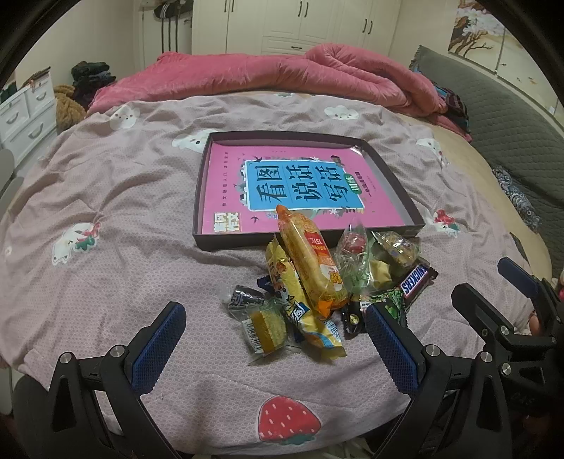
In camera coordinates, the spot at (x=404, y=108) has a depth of 78 centimetres.
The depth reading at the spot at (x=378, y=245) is 23 centimetres.
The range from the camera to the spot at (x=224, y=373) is 16 centimetres.
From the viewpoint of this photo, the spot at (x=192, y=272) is 20 centimetres away.
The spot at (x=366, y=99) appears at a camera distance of 68 centimetres.
